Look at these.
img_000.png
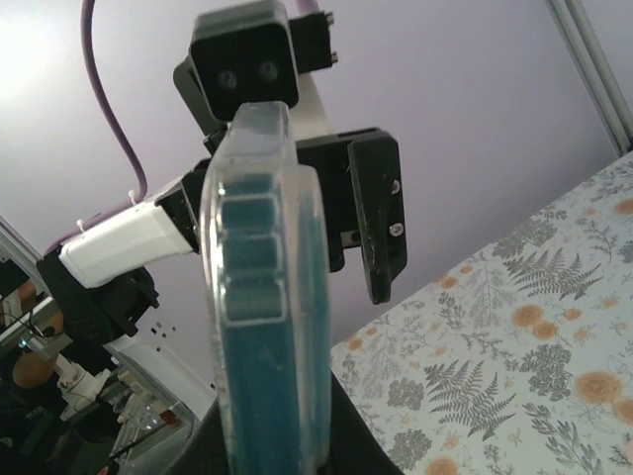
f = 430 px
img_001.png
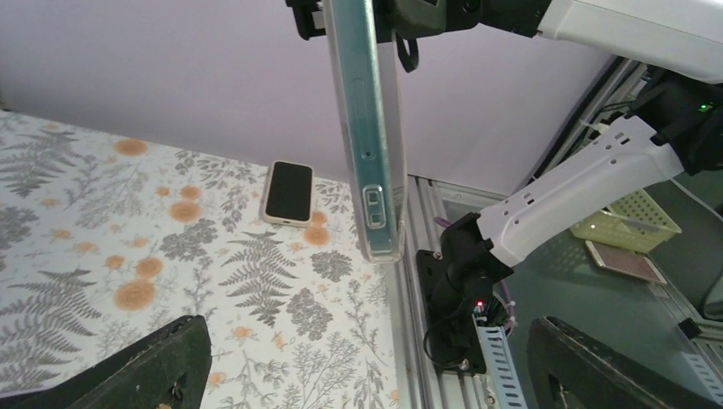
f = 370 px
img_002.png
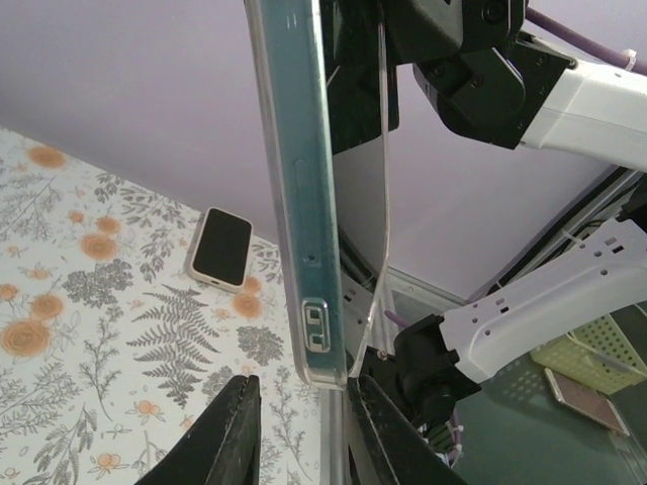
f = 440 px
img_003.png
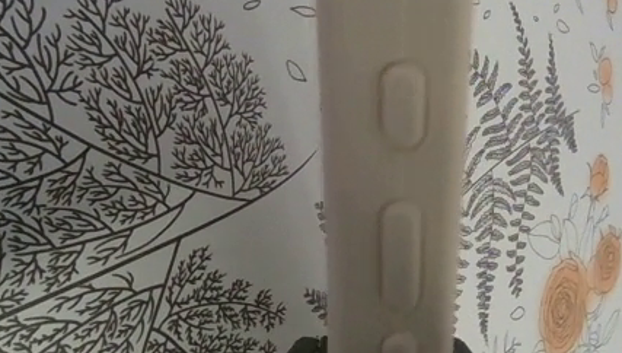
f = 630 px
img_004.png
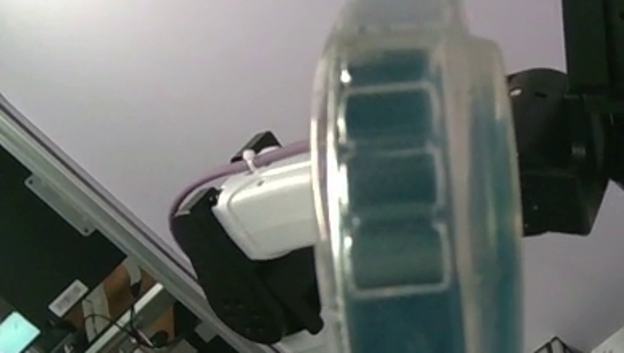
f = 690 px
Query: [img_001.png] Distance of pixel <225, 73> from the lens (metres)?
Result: Roughly 0.619 metres
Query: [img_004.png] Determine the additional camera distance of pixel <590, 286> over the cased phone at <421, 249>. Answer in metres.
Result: Roughly 0.781 metres
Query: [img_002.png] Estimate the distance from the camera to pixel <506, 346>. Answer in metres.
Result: Roughly 0.422 metres
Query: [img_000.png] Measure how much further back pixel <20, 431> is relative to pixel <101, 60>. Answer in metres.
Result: Roughly 2.325 metres
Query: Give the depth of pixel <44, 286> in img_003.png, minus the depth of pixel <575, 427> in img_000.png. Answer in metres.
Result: -0.351 metres
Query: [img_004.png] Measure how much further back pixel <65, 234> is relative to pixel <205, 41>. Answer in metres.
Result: Roughly 0.212 metres
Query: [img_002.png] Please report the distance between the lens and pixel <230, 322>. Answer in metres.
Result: Roughly 0.531 metres
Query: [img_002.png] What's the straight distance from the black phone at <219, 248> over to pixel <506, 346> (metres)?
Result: Roughly 0.374 metres
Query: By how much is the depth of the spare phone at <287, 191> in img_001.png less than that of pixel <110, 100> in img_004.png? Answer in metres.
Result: 0.253 metres
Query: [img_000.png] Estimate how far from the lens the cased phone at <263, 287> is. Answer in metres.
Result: Roughly 0.050 metres
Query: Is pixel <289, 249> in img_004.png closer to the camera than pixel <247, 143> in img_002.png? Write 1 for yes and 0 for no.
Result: 1
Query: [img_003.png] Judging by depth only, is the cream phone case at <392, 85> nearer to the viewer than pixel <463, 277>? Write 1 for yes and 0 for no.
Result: 1
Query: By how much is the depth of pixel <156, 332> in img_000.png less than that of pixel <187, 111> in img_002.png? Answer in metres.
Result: 0.105 metres
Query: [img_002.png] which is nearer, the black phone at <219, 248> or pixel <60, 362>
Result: Pixel <60, 362>
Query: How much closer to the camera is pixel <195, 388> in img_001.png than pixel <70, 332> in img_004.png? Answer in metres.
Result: 1.049 metres
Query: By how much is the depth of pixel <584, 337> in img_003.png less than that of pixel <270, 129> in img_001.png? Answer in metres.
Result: 0.433 metres
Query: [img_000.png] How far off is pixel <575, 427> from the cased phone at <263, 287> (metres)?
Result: Roughly 0.533 metres
